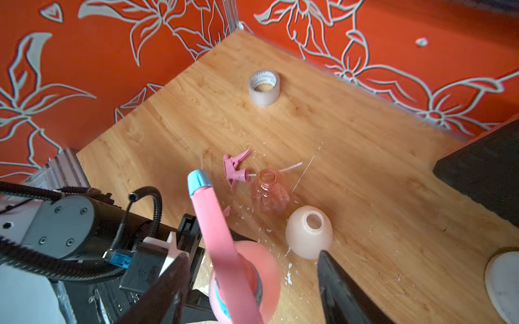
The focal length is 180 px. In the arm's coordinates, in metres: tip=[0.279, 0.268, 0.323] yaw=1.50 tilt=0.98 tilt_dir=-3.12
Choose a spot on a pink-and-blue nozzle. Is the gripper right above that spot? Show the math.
Pink-and-blue nozzle: pixel (216, 229)
Spot straight below the gripper: (276, 264)
Gap right in the picture ~ -0.022 m
Gap up in the picture ~ 0.015 m
Picture right, in the arm's axes = (cos(yaw), sin(yaw)) = (cos(1.50), sin(1.50)) = (0.071, 0.997)
Picture up, in the arm's axes = (-sin(yaw), cos(yaw)) = (-0.997, 0.071)
Move = gap right * picture right + gap up * picture up = -0.022 * (0.071, 0.997) + 0.015 * (-0.997, 0.071) = (-0.017, -0.021) m
Target = tip + move = (0.279, 0.268) + (-0.017, -0.021) = (0.262, 0.247) m
Distance to move = sqrt((-0.017)**2 + (-0.021)**2) = 0.027 m
Lined up (within 0.02 m)? 0.027 >= 0.02, so no
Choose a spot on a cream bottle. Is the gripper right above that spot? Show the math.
Cream bottle: pixel (309, 231)
Spot straight below the gripper: (276, 264)
Gap right in the picture ~ 0.052 m
Gap up in the picture ~ 0.038 m
Picture right, in the arm's axes = (cos(yaw), sin(yaw)) = (cos(1.50), sin(1.50)) = (0.071, 0.997)
Picture up, in the arm's axes = (-sin(yaw), cos(yaw)) = (-0.997, 0.071)
Move = gap right * picture right + gap up * picture up = 0.052 * (0.071, 0.997) + 0.038 * (-0.997, 0.071) = (-0.034, 0.055) m
Target = tip + move = (0.279, 0.268) + (-0.034, 0.055) = (0.245, 0.323) m
Distance to move = sqrt((-0.034)**2 + 0.055**2) = 0.065 m
Lined up (within 0.02 m)? 0.065 >= 0.02, so no
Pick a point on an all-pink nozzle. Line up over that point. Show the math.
All-pink nozzle: pixel (234, 169)
Spot straight below the gripper: (276, 264)
Gap right in the picture ~ -0.091 m
Gap up in the picture ~ 0.192 m
Picture right, in the arm's axes = (cos(yaw), sin(yaw)) = (cos(1.50), sin(1.50)) = (0.071, 0.997)
Picture up, in the arm's axes = (-sin(yaw), cos(yaw)) = (-0.997, 0.071)
Move = gap right * picture right + gap up * picture up = -0.091 * (0.071, 0.997) + 0.192 * (-0.997, 0.071) = (-0.198, -0.077) m
Target = tip + move = (0.279, 0.268) + (-0.198, -0.077) = (0.081, 0.191) m
Distance to move = sqrt((-0.198)**2 + (-0.077)**2) = 0.212 m
Already lined up (within 0.02 m)? 0.212 >= 0.02, so no
